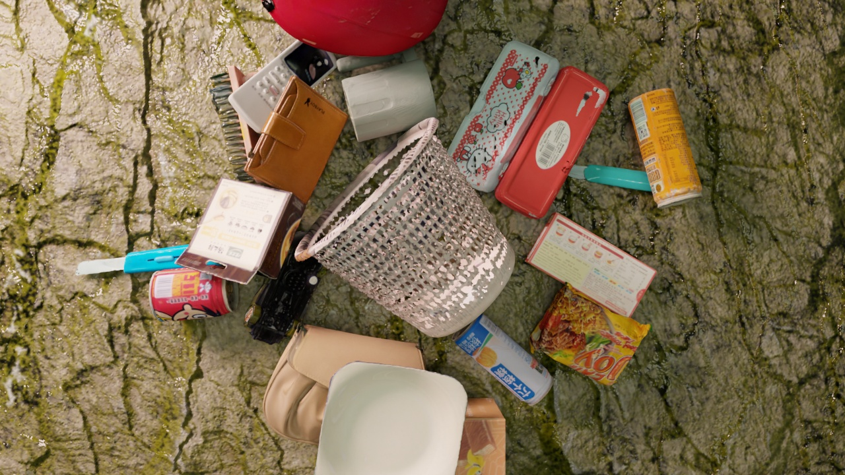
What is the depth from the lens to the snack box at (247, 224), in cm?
74.5
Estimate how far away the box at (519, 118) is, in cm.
79.2
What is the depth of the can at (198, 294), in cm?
77.1
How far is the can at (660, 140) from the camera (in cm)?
77.8
